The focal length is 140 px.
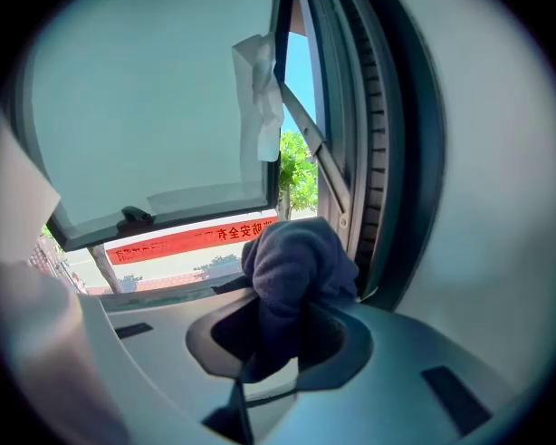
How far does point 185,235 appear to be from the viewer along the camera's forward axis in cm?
381.7

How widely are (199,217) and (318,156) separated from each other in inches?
12.43

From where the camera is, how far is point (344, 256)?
0.314 ft

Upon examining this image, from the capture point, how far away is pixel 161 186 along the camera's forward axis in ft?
0.904

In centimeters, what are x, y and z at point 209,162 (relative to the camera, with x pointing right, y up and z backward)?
(-16.4, 14.1, -29.2)

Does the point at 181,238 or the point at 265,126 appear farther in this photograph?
the point at 181,238

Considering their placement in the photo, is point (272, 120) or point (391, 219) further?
point (272, 120)

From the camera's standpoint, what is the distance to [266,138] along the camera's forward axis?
223 mm

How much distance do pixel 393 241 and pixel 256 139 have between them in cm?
30.4

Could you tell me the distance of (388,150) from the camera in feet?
0.240

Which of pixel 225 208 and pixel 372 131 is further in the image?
pixel 225 208

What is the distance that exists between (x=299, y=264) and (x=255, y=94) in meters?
0.293

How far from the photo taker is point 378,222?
0.325 feet

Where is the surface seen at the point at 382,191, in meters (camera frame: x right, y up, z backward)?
(0.084, 0.025, -0.092)

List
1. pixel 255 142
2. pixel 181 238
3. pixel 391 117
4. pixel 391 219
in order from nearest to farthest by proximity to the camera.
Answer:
pixel 391 117 < pixel 391 219 < pixel 255 142 < pixel 181 238

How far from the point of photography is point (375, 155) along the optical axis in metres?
0.089

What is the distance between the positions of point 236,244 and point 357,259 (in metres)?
4.474

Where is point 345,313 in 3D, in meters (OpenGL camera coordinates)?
(0.037, -0.050, -0.062)

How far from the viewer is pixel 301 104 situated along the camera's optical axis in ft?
0.595

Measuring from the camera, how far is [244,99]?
226 millimetres

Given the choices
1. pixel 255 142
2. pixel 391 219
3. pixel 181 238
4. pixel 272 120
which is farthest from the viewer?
pixel 181 238

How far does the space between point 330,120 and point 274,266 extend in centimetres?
22.8

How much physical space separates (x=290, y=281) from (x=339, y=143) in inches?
7.72
